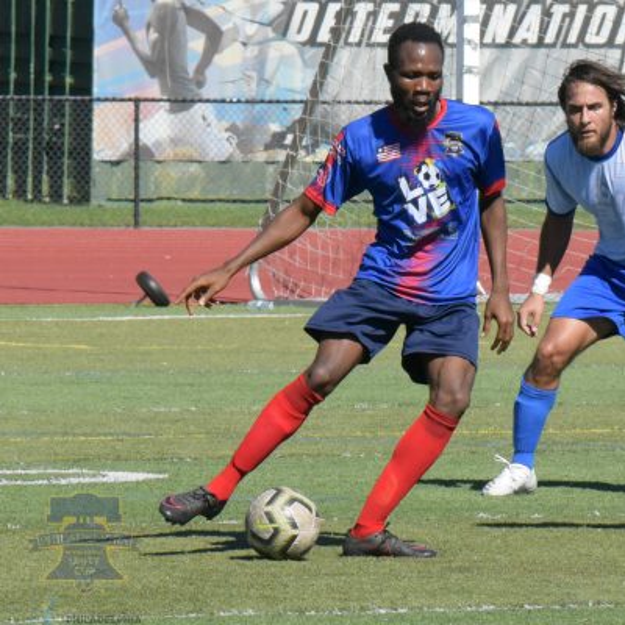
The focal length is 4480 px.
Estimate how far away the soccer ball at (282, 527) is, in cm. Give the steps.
Opposite edges: (244, 523), (319, 523)
Real span ≈ 26.2 cm
Span in the image = 319 - 244 = 75 px
Depth = focal length · real span / span in the image = 4480 · 26.2 / 75 = 1565.0 cm
